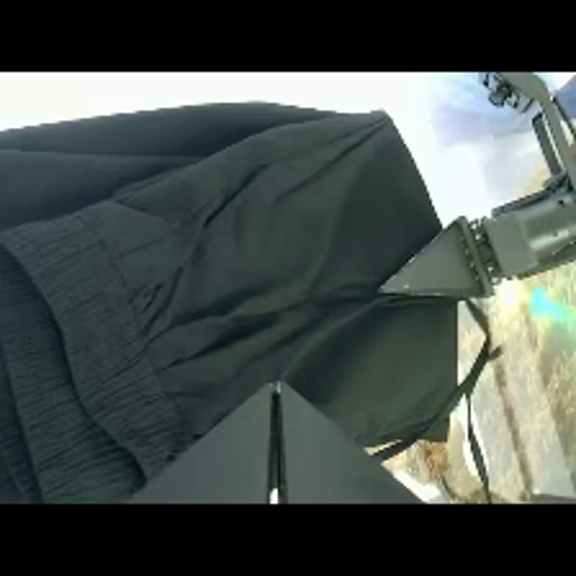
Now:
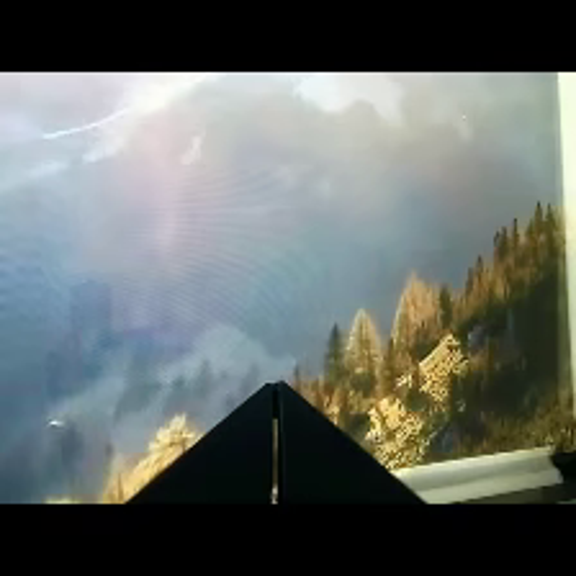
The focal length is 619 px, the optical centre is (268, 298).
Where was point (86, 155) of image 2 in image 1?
out of view
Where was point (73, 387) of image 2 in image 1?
out of view
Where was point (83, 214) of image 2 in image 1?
out of view
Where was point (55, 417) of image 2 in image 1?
out of view
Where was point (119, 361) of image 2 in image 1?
out of view
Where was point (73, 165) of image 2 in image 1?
out of view
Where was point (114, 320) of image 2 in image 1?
out of view
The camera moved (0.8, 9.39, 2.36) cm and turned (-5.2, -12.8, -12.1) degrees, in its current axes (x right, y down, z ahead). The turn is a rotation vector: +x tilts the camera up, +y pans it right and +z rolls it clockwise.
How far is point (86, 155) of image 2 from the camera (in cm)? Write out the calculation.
Same point in image 1: out of view, so can't triangulate
Depth ≈ 35.3 cm
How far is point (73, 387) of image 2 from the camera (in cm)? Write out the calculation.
Same point in image 1: out of view, so can't triangulate
Depth ≈ 34.9 cm
